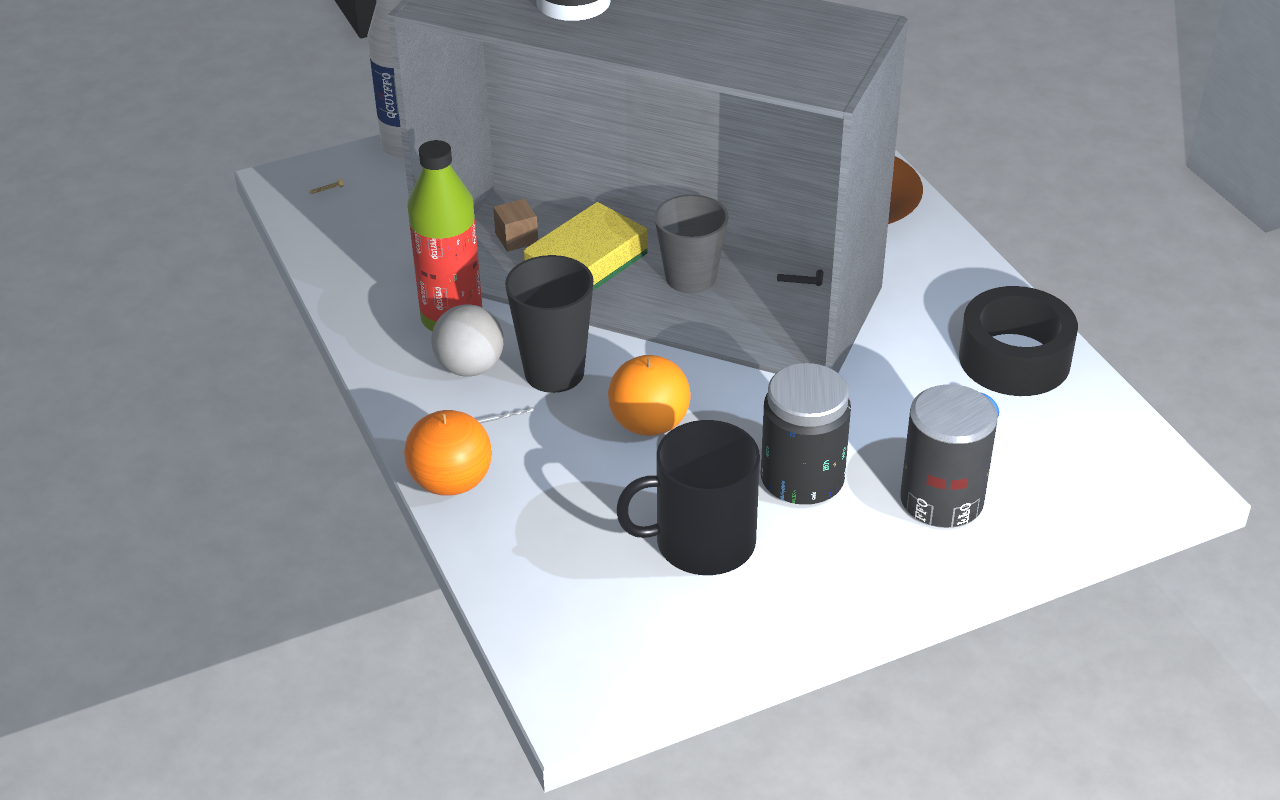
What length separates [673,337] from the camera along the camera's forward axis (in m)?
1.812

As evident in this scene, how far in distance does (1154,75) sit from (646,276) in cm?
224.8

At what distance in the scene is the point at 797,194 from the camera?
184.4cm

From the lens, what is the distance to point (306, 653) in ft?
8.791

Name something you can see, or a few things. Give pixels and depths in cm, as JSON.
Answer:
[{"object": "mug", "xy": [699, 514], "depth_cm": 153.9}, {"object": "hex key", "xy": [802, 279], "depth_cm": 186.9}]

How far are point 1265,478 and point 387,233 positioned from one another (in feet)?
5.294

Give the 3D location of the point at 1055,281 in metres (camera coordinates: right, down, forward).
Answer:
(0.740, -0.211, 3.300)

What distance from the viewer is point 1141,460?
168.6cm

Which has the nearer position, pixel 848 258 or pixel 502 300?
pixel 848 258

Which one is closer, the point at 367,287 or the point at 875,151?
the point at 875,151

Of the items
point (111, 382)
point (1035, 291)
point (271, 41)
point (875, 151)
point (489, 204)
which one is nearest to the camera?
point (875, 151)

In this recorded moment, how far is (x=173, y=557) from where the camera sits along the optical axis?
9.263 feet

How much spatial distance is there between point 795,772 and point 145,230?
1.677m

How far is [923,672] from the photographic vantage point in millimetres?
2641

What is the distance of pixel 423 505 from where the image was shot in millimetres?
1654

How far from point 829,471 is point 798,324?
0.806 feet

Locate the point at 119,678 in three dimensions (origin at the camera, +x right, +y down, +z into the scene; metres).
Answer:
(-0.745, 0.398, 2.649)

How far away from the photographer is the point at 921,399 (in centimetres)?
158.7
